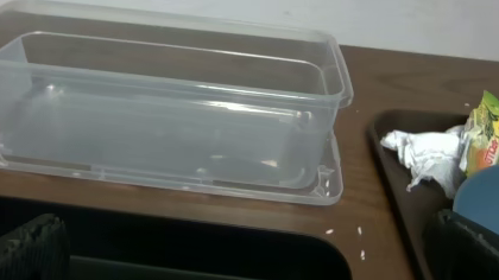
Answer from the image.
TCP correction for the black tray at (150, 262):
Left: 6.3 cm; down: 14.4 cm
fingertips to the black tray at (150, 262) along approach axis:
11.4 cm
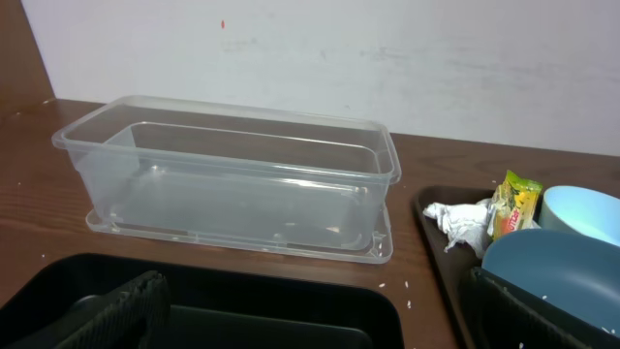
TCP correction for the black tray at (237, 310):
Left: 6.1 cm; down: 14.4 cm
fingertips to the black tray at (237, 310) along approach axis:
11.4 cm
